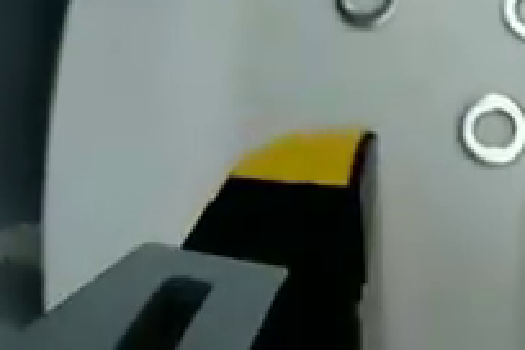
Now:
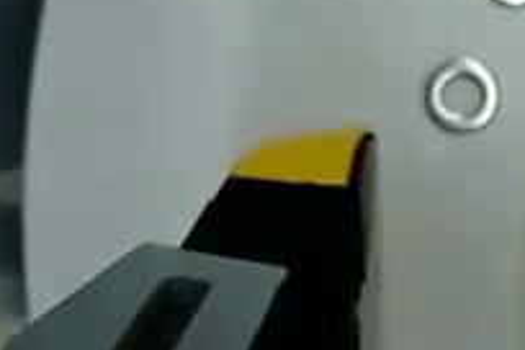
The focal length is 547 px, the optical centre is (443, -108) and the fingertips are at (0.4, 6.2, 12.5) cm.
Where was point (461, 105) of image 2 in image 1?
[494, 140]
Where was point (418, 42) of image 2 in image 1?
[446, 81]
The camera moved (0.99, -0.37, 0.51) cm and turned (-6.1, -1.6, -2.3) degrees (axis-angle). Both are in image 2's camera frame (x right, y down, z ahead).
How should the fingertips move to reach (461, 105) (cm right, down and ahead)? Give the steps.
In image 1: (494, 140)
Lens distortion: large, but it has little effect on this depth
Without the rotation = (494, 140) rotated by (6.1, 1.6, 2.3) degrees = (499, 75)
Parallax in x = 499 - 461 = 38 px
Pixels from centre = 499 - 443 = 56 px
Depth = (focal length × move right - pixels from centre × move ahead) / parallax = (547 × 0.99 - 56 × 0.51) / 38 = (541.53 - 28.56) / 38 = 512.97 / 38 = 13.5 cm
Right of the camera ≈ 0.5 cm
Down from the camera ≈ 5.6 cm
From the fingertips = (right, down, depth) - fingertips = (0.5, 5.6, 13.5) - (0.4, 6.2, 12.5) = (0.1, -0.6, 1.0) cm
Between the fingers? maybe
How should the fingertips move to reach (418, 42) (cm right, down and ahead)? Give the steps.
In image 1: (446, 81)
Lens distortion: small
Without the rotation = (446, 81) rotated by (6.1, 1.6, 2.3) degrees = (455, 18)
Parallax in x = 455 - 418 = 37 px
Pixels from centre = 455 - 443 = 12 px
Depth = (focal length × move right - pixels from centre × move ahead) / parallax = (547 × 0.99 - 12 × 0.51) / 37 = (541.53 - 6.12) / 37 = 535.41 / 37 = 14.5 cm
Right of the camera = (x - centre x) × depth / focal length = (418 - 443) × 14.5 / 547 = -0.7 cm
Down from the camera = (y - centre y) × depth / focal length = (42 - (-108)) × 14.5 / 547 = 4.0 cm
From the fingertips = (right, down, depth) - fingertips = (-0.7, 4.0, 14.5) - (0.4, 6.2, 12.5) = (-1.1, -2.2, 2.0) cm
Between the fingers? no
